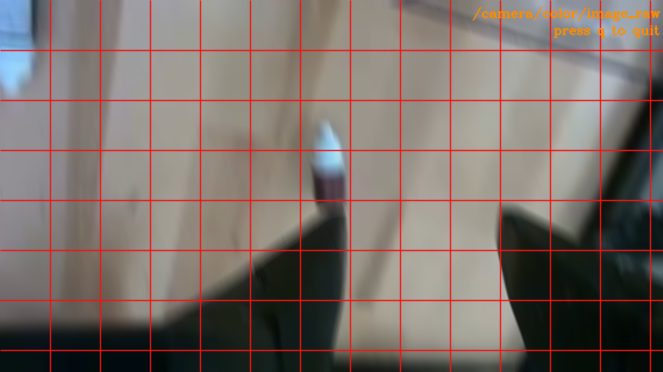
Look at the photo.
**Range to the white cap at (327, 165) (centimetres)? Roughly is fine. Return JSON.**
{"estimate_cm": 25}

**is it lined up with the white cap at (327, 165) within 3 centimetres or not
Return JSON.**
{"estimate": false}

